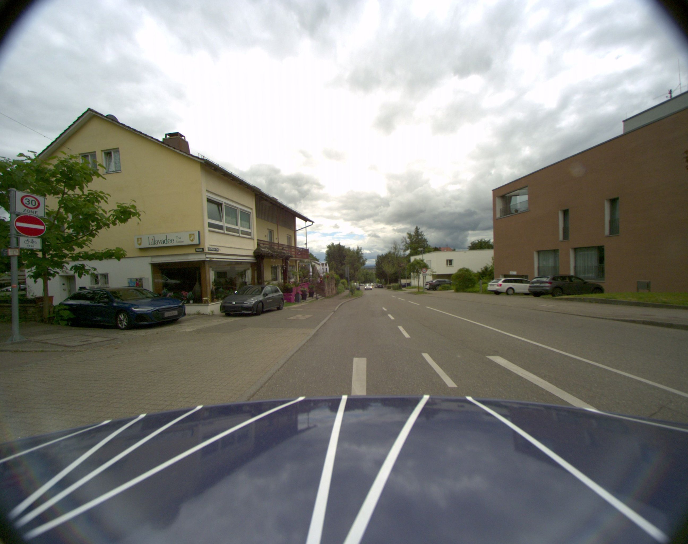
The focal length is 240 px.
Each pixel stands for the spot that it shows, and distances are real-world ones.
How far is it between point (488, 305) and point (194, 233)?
16673 millimetres

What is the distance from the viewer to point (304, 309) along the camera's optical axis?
15.1m

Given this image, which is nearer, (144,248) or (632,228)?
(144,248)

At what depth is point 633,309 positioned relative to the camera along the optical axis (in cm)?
1014

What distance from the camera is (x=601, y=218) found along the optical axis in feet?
57.1

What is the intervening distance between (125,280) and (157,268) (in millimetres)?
1749

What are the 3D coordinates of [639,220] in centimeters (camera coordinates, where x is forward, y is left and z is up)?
(1540, -1874, 345)

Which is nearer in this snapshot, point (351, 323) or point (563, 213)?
point (351, 323)

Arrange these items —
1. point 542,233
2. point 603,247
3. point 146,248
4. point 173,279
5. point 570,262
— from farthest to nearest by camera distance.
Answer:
point 542,233 > point 570,262 > point 603,247 > point 173,279 > point 146,248

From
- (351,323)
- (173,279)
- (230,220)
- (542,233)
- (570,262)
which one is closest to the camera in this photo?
(351,323)

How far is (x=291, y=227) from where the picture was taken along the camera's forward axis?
2469 cm

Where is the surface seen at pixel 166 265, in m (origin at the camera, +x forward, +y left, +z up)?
(11.56, 8.57, 0.45)

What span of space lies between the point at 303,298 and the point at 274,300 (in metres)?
8.12

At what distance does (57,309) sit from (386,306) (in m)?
14.9

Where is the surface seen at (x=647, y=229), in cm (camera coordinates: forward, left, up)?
(1505, -1881, 283)

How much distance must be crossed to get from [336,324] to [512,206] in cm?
2545

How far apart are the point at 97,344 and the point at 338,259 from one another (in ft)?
216

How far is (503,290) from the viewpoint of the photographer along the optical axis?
19.9 metres

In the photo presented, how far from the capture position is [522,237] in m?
23.8

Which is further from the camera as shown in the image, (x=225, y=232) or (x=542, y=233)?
(x=542, y=233)

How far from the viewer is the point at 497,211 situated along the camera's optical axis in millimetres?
26894

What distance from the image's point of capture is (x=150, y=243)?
11.4m

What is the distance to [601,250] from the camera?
1966 cm
